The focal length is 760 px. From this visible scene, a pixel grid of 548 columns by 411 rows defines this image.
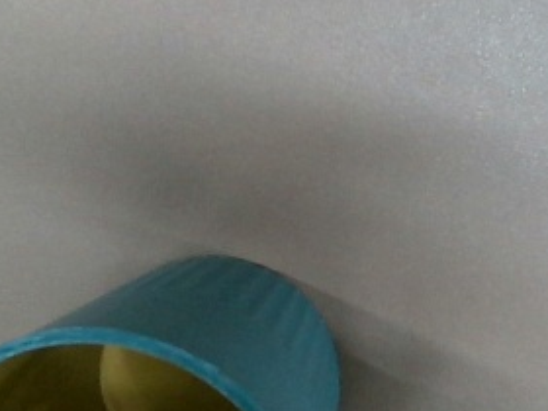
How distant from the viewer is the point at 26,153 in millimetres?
228

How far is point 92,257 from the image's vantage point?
230 millimetres

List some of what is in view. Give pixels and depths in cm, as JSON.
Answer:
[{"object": "cup", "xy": [126, 410], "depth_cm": 23.4}]

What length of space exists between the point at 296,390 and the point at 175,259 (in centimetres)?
7.0

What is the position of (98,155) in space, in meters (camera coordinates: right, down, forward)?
(-0.049, -0.014, 0.225)

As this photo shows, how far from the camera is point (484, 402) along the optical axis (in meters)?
0.216

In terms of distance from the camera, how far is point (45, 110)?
0.225m

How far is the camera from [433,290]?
8.41 inches

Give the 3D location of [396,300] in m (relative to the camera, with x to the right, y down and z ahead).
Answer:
(0.036, 0.027, 0.216)

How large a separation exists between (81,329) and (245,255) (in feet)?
0.259

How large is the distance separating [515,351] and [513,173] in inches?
2.04

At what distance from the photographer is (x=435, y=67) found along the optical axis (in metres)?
0.204

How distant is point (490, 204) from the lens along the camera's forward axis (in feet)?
0.679

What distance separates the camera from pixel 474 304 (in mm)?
212

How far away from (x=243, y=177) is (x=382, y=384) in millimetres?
73
